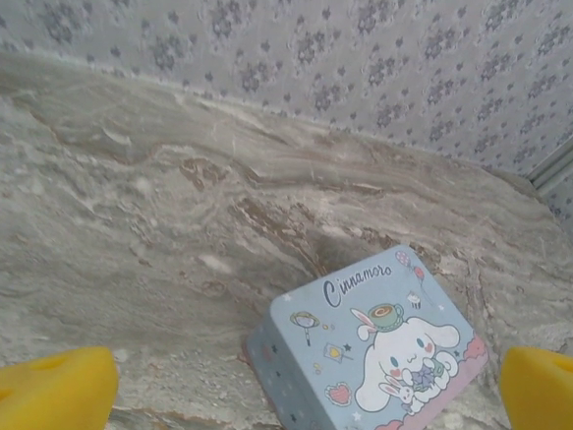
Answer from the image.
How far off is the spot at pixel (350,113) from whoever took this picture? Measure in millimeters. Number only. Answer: 595
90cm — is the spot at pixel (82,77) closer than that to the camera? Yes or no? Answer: yes
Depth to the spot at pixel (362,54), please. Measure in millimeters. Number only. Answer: 521
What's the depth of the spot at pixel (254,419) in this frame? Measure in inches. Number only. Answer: 11.6
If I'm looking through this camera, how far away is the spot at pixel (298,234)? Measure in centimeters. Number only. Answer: 43.2
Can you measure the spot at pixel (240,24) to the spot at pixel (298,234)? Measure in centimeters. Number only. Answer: 26.0
